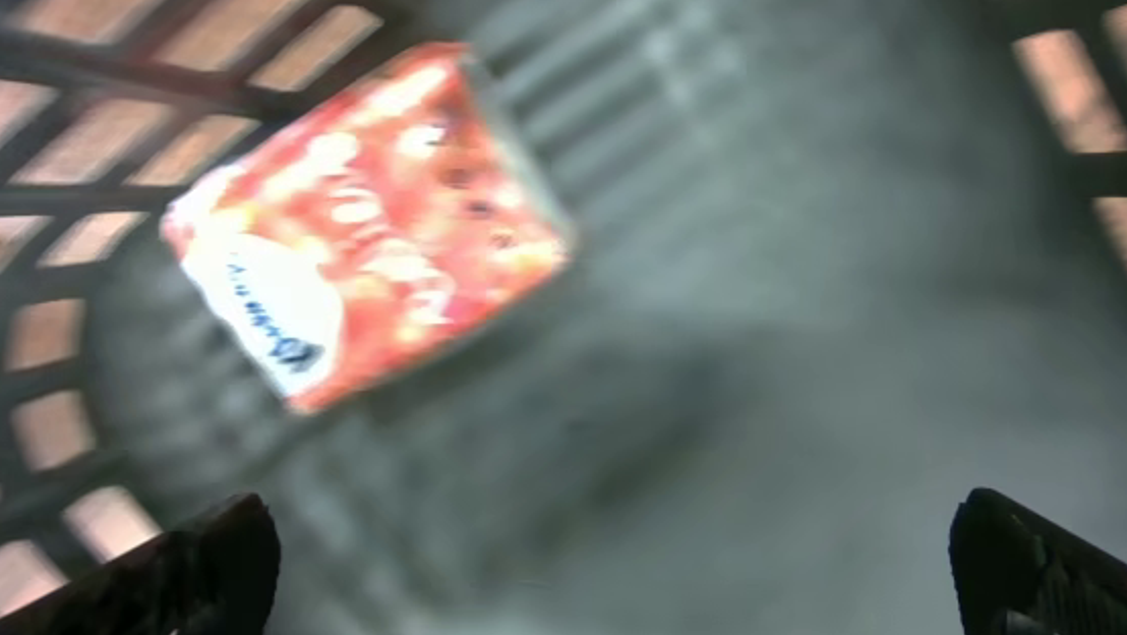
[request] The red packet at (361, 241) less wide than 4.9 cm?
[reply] No.
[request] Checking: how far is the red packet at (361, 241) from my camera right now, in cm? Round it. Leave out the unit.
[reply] 13
